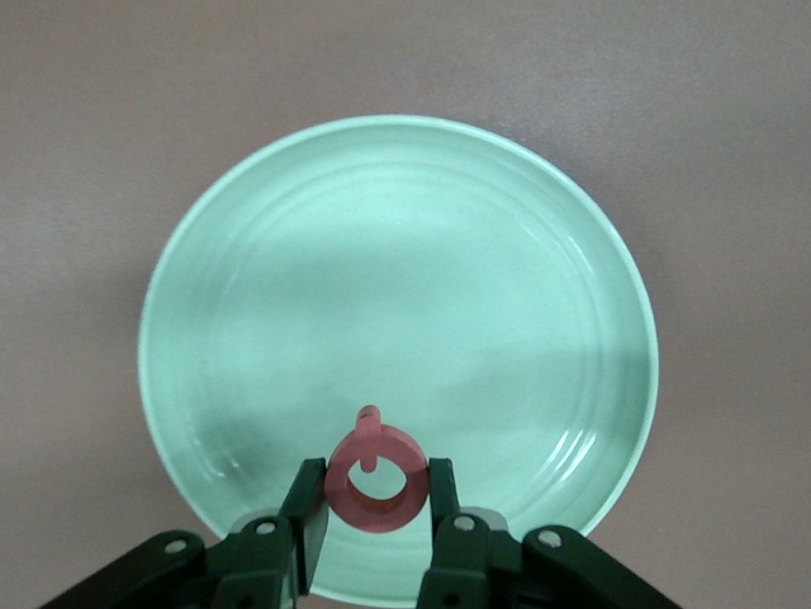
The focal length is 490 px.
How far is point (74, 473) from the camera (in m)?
0.229
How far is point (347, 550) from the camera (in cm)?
21.7
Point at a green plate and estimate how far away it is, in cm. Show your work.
Position in the image: (407, 265)
Edges: (142, 323), (654, 328)
Size in pixels = sqrt((654 - 142)^2 + (328 - 323)^2) = 512 px
True size ≈ 18.9 cm
Distance = focal length * true size / size in pixels = 490 * 18.9 / 512 = 18.1 cm
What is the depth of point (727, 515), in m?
0.220
